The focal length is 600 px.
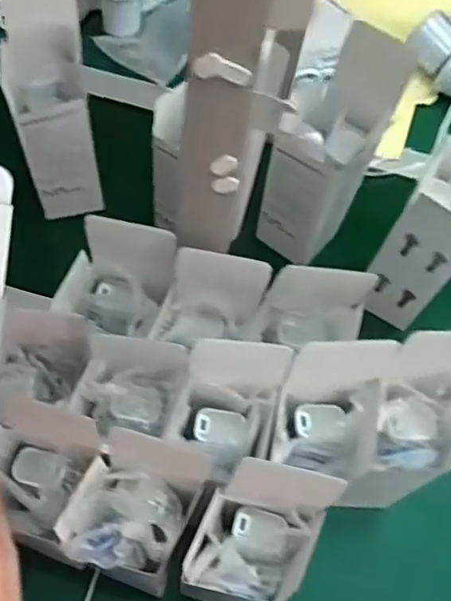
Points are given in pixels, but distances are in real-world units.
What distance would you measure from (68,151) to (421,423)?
1.487ft

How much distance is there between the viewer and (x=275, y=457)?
1.426 ft

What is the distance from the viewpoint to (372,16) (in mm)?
951

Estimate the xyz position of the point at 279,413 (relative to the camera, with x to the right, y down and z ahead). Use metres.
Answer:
(0.040, 0.086, 0.445)

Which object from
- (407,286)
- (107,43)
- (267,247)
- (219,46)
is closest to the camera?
(219,46)

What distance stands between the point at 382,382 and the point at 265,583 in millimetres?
174

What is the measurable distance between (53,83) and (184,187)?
294mm

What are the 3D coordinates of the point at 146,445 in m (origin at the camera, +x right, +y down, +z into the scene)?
(-0.059, 0.109, 0.431)

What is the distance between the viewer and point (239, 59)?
0.327 meters

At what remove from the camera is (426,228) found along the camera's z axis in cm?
59.0

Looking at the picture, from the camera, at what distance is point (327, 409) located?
0.479 m

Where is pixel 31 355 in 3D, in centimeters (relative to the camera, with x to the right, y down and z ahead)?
(-15.4, 4.5, 46.5)

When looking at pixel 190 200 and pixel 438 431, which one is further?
pixel 438 431

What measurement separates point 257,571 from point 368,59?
0.456m

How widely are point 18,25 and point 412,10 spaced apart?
0.581m

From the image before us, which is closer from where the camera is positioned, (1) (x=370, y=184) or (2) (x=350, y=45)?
(2) (x=350, y=45)

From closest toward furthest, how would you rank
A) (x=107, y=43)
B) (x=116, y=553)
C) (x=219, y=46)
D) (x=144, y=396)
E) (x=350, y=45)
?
(x=219, y=46), (x=116, y=553), (x=144, y=396), (x=350, y=45), (x=107, y=43)

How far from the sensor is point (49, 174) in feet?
2.227

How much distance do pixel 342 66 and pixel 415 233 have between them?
16.5 cm

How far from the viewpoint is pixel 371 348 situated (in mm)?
430

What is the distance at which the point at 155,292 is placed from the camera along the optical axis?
51.5 centimetres

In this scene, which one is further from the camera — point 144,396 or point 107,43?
point 107,43

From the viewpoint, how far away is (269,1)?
0.973 feet
